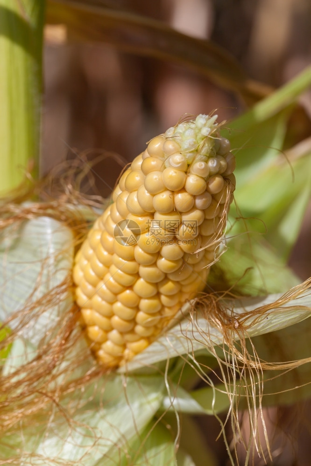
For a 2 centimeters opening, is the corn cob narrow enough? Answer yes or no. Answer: no
